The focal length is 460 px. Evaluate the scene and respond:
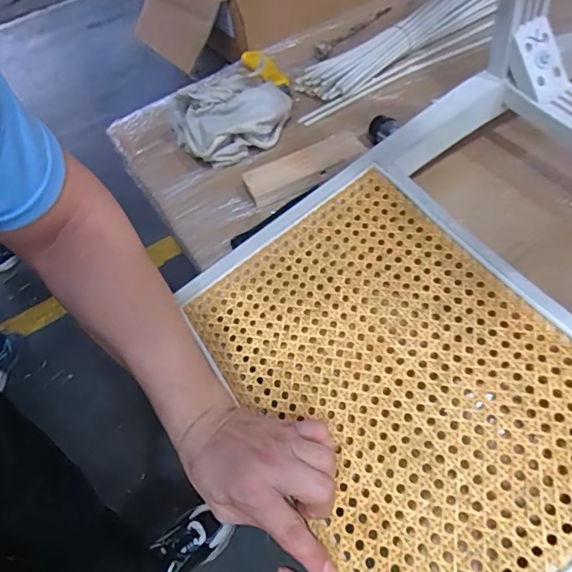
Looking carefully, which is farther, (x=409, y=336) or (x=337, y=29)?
(x=337, y=29)

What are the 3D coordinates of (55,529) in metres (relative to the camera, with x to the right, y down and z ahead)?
(-0.306, 0.323, 0.611)

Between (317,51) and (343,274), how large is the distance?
1.615 ft

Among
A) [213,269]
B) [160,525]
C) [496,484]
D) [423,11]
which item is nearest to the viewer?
[496,484]

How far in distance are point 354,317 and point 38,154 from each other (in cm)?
30.7

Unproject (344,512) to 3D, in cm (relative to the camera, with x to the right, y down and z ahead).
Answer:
(4.8, 18.8, 38.2)

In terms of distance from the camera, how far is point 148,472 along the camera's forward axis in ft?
4.015

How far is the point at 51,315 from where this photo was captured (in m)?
1.560

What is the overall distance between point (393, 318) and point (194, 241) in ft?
0.963

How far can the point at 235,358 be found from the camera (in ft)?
1.581

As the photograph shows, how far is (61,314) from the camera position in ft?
5.165

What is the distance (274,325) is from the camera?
483 millimetres

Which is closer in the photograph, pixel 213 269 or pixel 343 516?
pixel 343 516

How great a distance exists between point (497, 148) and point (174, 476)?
3.588 ft

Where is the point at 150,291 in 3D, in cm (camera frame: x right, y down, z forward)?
(-12.4, 0.5, 42.1)

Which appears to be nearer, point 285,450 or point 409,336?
point 285,450

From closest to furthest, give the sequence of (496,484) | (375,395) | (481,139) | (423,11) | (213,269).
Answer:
1. (496,484)
2. (375,395)
3. (213,269)
4. (481,139)
5. (423,11)

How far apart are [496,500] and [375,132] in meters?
0.487

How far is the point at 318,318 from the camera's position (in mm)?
472

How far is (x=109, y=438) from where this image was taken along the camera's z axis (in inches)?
50.49

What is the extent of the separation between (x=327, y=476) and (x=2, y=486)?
47.0 centimetres

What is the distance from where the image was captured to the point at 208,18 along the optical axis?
0.825 m

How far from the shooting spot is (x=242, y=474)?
1.179ft
